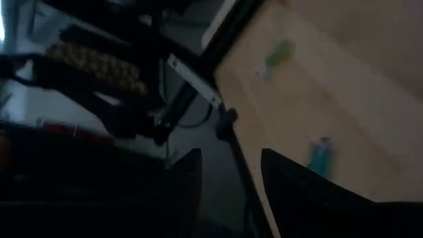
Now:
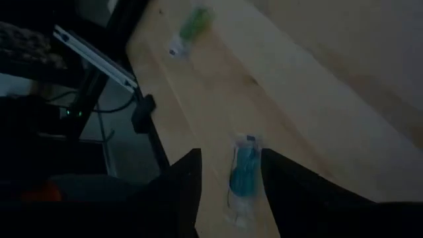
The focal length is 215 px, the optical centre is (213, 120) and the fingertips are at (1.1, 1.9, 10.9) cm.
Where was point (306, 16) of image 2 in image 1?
[378, 45]
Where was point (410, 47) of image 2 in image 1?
out of view
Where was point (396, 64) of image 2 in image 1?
out of view
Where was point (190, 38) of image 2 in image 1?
[273, 64]
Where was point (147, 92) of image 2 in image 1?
[230, 107]
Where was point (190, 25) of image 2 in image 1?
[273, 55]
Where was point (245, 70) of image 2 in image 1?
[321, 87]
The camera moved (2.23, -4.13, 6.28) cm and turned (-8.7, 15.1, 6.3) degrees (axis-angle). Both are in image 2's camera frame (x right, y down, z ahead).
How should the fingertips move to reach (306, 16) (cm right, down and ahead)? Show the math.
Same point in image 1: (378, 45)
Lens distortion: small
With the camera's turn undone = (378, 45) rotated by (8.7, -15.1, -6.3) degrees = (300, 6)
Disparity in y = 6 - 16 = -10 px
Pixels from centre = 6 - 120 = -114 px
Depth = (focal length * move down - pixels from centre * move ahead) / disparity = (215 * (-4.13) - (-114) * 6.28) / (-10) = (-887.95 - (-715.92)) / (-10) = -172.03 / (-10) = 17.2 cm
Right of the camera = (x - centre x) * depth / focal length = (306 - 213) * 17.2 / 215 = 7.4 cm
Down from the camera = (y - centre y) * depth / focal length = (16 - 120) * 17.2 / 215 = -8.3 cm
Offset = (right, down, depth) - fingertips = (7.4, -8.3, 17.2) - (1.1, 1.9, 10.9) = (6.3, -10.2, 6.3) cm
Between the fingers? no
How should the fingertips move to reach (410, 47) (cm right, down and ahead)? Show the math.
Same point in image 1: out of view, so can't triangulate
Depth by eye ≈ 12.7 cm
Right of the camera ≈ 11.8 cm
Down from the camera ≈ -4.4 cm
Offset = (right, down, depth) - fingertips = (11.8, -4.4, 12.7) - (1.1, 1.9, 10.9) = (10.7, -6.3, 1.8) cm
Between the fingers? no
